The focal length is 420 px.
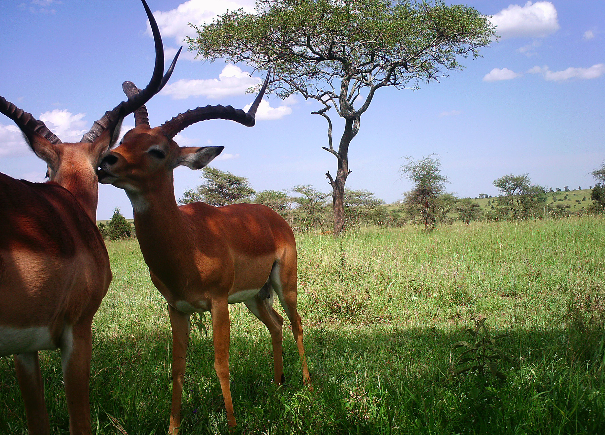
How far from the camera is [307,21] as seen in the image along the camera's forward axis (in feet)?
45.4

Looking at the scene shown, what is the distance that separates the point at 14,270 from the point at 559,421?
2.72 meters

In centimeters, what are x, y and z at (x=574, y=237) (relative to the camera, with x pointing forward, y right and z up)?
(949, 616, -45)

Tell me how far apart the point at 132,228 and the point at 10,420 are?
20727 mm

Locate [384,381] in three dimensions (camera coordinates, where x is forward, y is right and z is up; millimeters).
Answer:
(2844, 557, -1110)

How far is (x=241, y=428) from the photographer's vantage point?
2.46 m

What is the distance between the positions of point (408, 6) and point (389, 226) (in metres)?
7.86

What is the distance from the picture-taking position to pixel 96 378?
3.05 meters

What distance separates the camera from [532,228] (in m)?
10.9

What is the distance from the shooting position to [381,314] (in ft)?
17.7

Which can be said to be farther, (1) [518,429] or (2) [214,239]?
(2) [214,239]

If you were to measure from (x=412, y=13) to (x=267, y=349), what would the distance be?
13.7m

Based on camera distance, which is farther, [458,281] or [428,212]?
[428,212]

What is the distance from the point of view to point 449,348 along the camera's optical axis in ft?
12.6

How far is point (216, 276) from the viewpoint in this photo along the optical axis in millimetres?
2727

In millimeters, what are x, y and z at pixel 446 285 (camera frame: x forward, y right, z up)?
(6027, 2076, -983)

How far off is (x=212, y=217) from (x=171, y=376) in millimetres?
1308

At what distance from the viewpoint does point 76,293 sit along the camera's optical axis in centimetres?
203

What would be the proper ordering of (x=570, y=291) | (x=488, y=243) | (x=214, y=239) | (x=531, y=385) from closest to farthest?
(x=531, y=385), (x=214, y=239), (x=570, y=291), (x=488, y=243)

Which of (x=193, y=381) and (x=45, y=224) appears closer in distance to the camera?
(x=45, y=224)

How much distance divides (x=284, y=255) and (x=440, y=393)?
1682 mm

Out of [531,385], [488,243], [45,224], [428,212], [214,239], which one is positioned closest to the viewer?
[45,224]

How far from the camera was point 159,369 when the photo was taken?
3.39 meters
